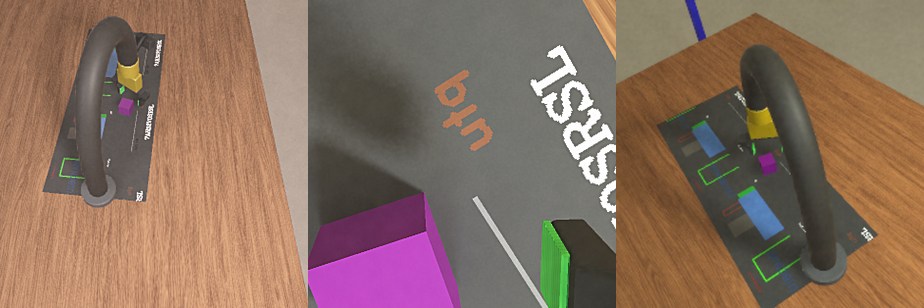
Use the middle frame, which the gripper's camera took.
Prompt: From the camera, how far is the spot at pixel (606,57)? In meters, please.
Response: It's 0.196 meters away.

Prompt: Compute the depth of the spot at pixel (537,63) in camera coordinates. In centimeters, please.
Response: It's about 19.5 centimeters away.

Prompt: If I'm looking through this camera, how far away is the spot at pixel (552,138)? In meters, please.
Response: It's roughly 0.201 meters from the lens.

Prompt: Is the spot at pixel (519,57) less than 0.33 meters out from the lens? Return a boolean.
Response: true

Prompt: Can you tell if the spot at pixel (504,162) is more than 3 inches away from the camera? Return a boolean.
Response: true

